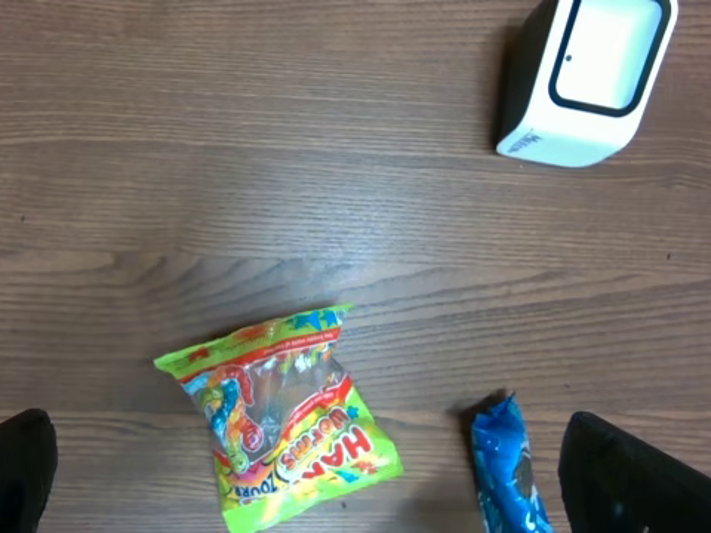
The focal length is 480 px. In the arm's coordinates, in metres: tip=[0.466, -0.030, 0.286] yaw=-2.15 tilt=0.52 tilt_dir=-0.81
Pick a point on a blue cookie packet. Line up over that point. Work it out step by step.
Blue cookie packet: pixel (511, 504)
Going straight down, the gripper lands at: (255, 332)
Gap right in the image: about 0.194 m
Gap up in the image: about -0.131 m
Image right, in the arm's axes = (cos(yaw), sin(yaw)) = (cos(-2.15), sin(-2.15)) = (-0.547, -0.837)
Image up, in the arm's axes = (-sin(yaw), cos(yaw)) = (0.837, -0.547)
Move = gap right * image right + gap up * image up = 0.194 * (-0.547, -0.837) + (-0.131) * (0.837, -0.547) = (-0.216, -0.091) m
Target = tip + move = (0.466, -0.030) + (-0.216, -0.091) = (0.250, -0.121) m
Length of the move = sqrt((-0.216)^2 + (-0.091)^2) = 0.234 m
Lined up before moving (within 0.02 m)? 0.234 >= 0.02, so no
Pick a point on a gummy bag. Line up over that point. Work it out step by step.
Gummy bag: pixel (304, 450)
Going straight down, the gripper lands at: (255, 332)
Gap right in the image: about 0.038 m
Gap up in the image: about -0.089 m
Image right, in the arm's axes = (cos(yaw), sin(yaw)) = (cos(-2.15), sin(-2.15)) = (-0.547, -0.837)
Image up, in the arm's axes = (-sin(yaw), cos(yaw)) = (0.837, -0.547)
Move = gap right * image right + gap up * image up = 0.038 * (-0.547, -0.837) + (-0.089) * (0.837, -0.547) = (-0.095, 0.017) m
Target = tip + move = (0.466, -0.030) + (-0.095, 0.017) = (0.371, -0.013) m
Length of the move = sqrt((-0.095)^2 + 0.017^2) = 0.097 m
Lined up before moving (within 0.02 m)? 0.097 >= 0.02, so no
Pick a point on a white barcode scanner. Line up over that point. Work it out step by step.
White barcode scanner: pixel (587, 54)
Going straight down, the gripper lands at: (255, 332)
Gap right in the image: about 0.232 m
Gap up in the image: about 0.199 m
Image right, in the arm's axes = (cos(yaw), sin(yaw)) = (cos(-2.15), sin(-2.15)) = (-0.547, -0.837)
Image up, in the arm's axes = (-sin(yaw), cos(yaw)) = (0.837, -0.547)
Move = gap right * image right + gap up * image up = 0.232 * (-0.547, -0.837) + 0.199 * (0.837, -0.547) = (0.040, -0.303) m
Target = tip + move = (0.466, -0.030) + (0.040, -0.303) = (0.506, -0.333) m
Length of the move = sqrt(0.040^2 + (-0.303)^2) = 0.306 m
Lined up before moving (within 0.02 m)? 0.306 >= 0.02, so no
